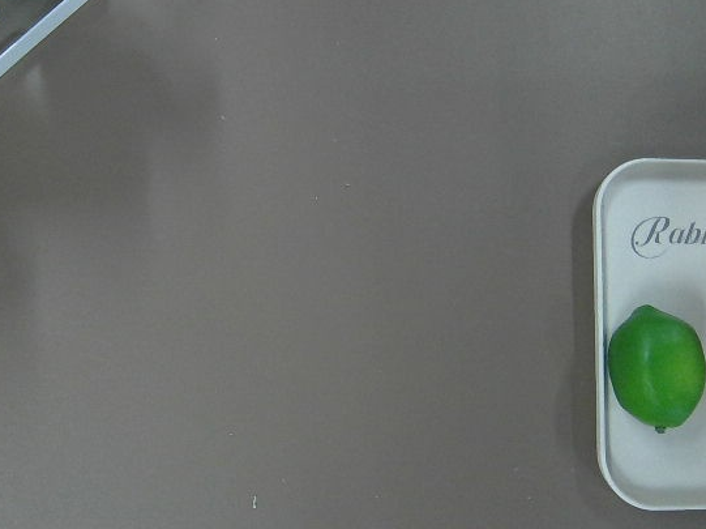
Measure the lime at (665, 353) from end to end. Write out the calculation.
Actual span ≈ 6.1 cm
Edges: (628, 410), (686, 323)
Span in the image = √((686 − 628)² + (410 − 323)²) = 105 px
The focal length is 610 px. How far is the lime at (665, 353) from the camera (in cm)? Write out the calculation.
Distance = focal length × actual span / span in the image = 610 × 6.1 / 105 = 35.4 cm
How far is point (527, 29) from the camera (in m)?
0.402
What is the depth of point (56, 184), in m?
0.379
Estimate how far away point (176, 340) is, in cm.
37.7
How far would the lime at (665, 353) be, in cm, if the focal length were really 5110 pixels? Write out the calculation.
Distance = focal length × actual span / span in the image = 5110 × 6.1 / 105 = 296.9 cm
